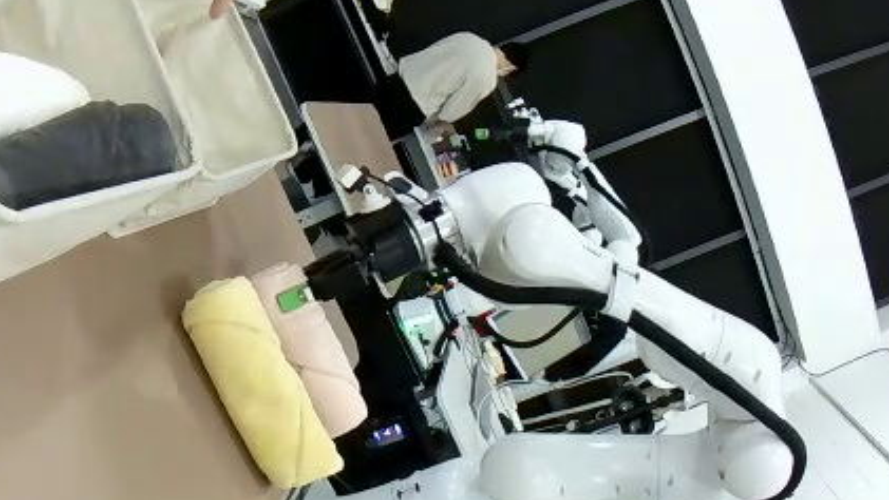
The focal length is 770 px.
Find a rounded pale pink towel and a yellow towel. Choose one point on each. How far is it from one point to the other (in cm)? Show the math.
Rounded pale pink towel: at (313, 349), depth ≈ 87.5 cm
Yellow towel: at (262, 391), depth ≈ 71.3 cm
Difference in the image plane ≈ 4.3 cm
Depth difference = 87.5 - 71.3 = 16.2 cm
Distance = √(difference in the image plane² + depth difference²) = √(4.3² + 16.2²) = 16.8 cm
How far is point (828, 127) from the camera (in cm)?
390.8
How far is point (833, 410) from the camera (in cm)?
389.4
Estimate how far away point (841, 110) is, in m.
3.866
